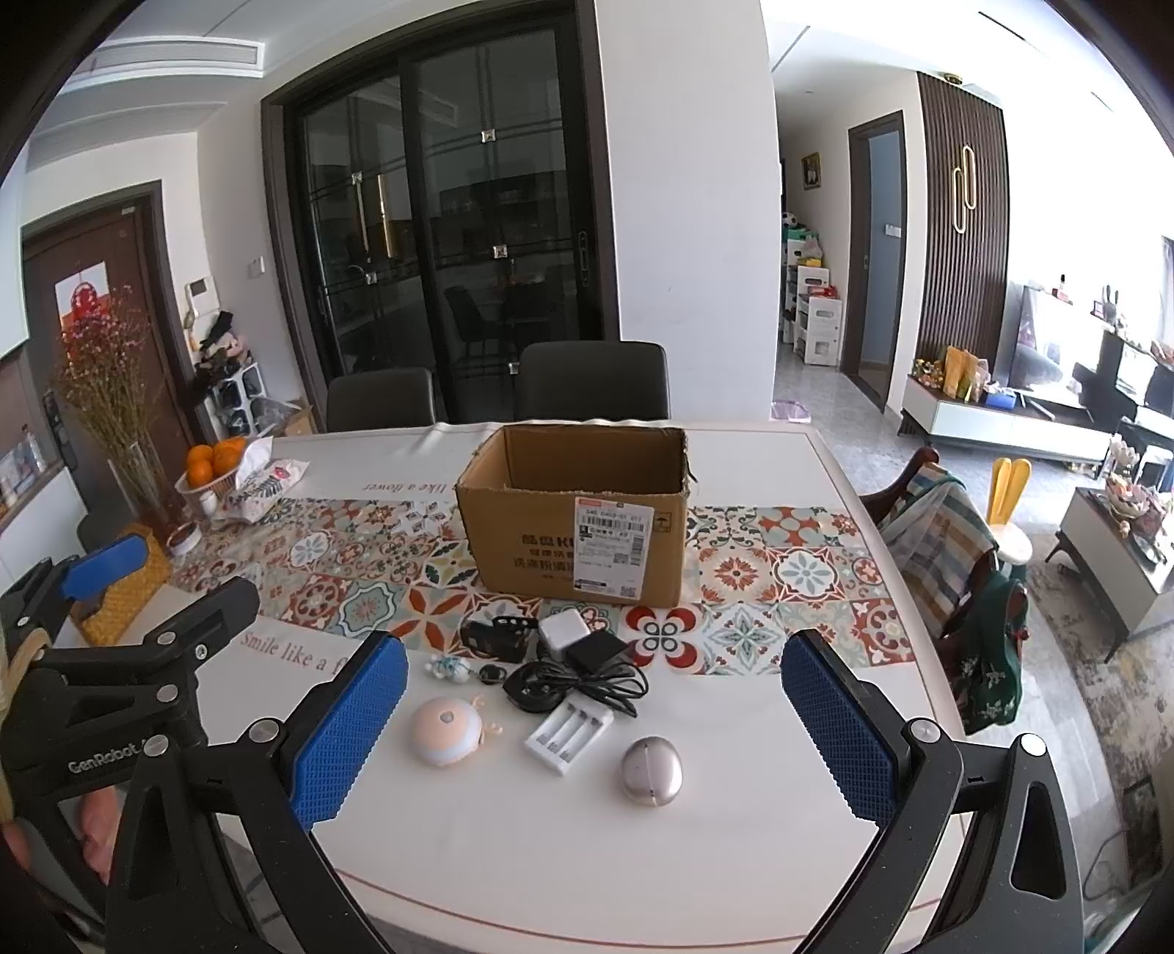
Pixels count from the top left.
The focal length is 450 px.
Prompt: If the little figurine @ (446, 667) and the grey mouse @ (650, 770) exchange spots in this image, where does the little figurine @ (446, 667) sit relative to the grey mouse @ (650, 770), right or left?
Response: Right

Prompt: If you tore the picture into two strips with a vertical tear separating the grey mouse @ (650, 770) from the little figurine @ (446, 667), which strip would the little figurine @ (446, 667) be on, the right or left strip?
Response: Left

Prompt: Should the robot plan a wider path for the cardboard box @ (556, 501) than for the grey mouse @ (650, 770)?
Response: Yes

